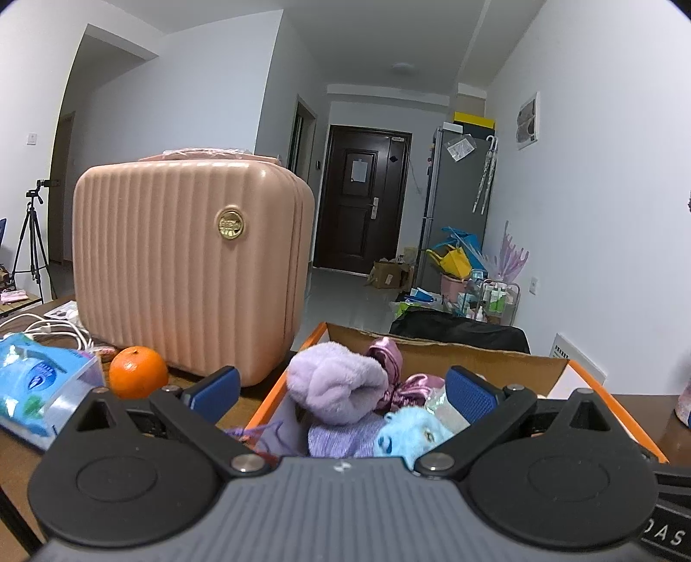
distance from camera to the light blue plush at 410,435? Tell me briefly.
Maybe 0.19 m.
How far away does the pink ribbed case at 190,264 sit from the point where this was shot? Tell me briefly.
Somewhere near 0.29 m.
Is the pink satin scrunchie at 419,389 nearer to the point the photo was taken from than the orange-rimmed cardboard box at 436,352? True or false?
True
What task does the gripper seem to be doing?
It seems to be reaching toward a box of soft items, perhaps to pick one up or put one in.
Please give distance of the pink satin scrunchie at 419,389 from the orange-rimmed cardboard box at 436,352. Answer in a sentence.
They're about 0.07 m apart.
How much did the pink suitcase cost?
Can't tell from the photo.
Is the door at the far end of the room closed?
Yes, the dark door at the far end is closed.
